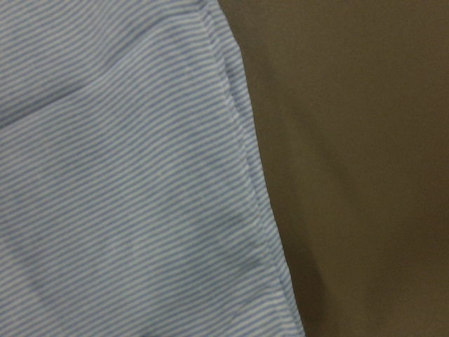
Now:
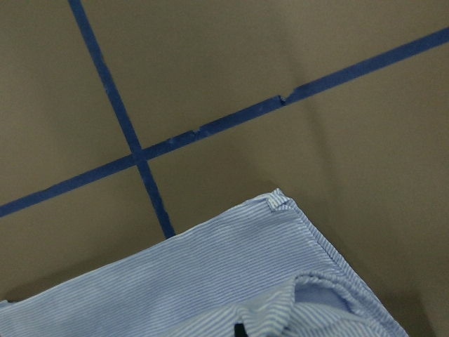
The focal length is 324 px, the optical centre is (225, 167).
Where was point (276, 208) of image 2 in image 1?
out of view
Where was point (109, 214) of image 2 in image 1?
out of view
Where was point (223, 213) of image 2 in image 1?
out of view
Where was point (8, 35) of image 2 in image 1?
out of view
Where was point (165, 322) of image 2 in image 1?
out of view
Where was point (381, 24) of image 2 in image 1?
out of view
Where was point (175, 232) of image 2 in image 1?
out of view
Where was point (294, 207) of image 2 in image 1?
out of view
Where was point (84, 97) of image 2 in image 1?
out of view
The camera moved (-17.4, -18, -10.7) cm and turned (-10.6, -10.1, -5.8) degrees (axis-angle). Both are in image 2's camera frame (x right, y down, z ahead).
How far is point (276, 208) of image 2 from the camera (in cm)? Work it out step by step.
In image 1: out of view, so can't triangulate
Estimated depth: about 24.6 cm
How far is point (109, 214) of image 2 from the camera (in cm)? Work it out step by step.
In image 1: out of view, so can't triangulate
Estimated depth: about 28.0 cm
